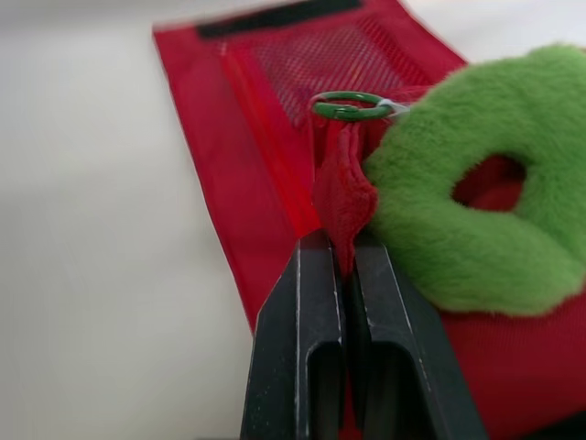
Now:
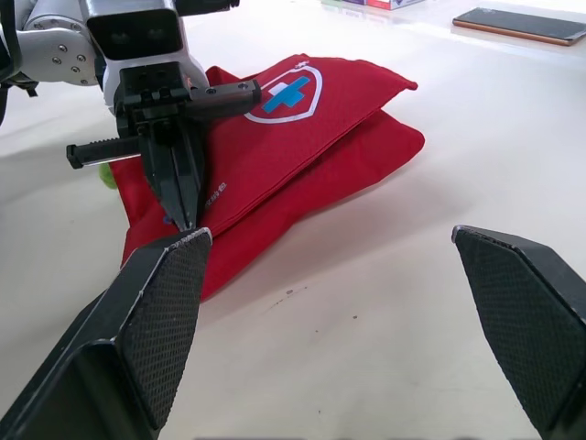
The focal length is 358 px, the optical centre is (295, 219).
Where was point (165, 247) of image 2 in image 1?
on the gripper
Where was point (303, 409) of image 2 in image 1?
out of view
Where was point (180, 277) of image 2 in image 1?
on the gripper
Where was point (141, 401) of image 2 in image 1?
on the gripper
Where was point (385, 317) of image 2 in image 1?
out of view
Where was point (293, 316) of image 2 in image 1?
out of view
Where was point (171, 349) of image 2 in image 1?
on the gripper
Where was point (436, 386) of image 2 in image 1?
out of view
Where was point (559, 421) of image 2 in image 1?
on the gripper
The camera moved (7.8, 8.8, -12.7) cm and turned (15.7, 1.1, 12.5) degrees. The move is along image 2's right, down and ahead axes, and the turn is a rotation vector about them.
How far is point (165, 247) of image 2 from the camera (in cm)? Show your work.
Match in image 1: it moves with the camera, so can't triangulate
Depth by eye ≈ 7.8 cm
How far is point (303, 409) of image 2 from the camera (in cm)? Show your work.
Match in image 1: out of view, so can't triangulate
Depth by eye ≈ 15.0 cm
